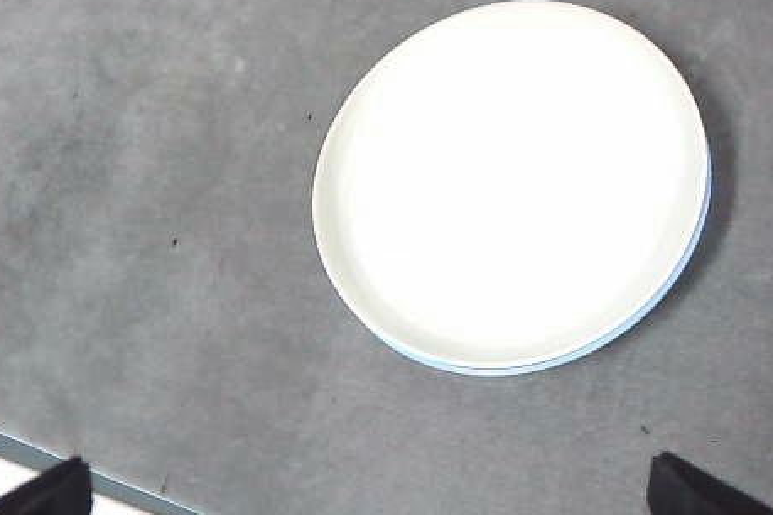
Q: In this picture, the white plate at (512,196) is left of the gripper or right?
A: right
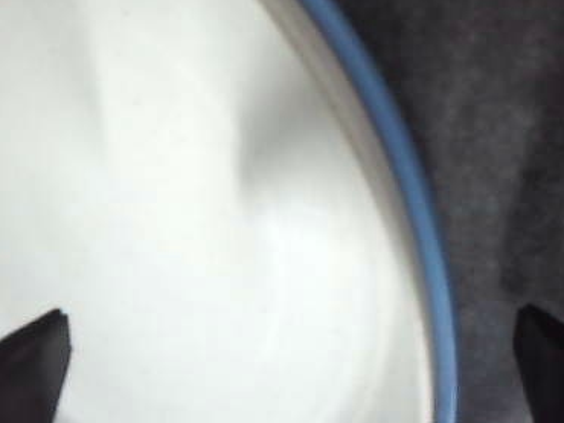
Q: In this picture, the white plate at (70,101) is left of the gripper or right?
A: left
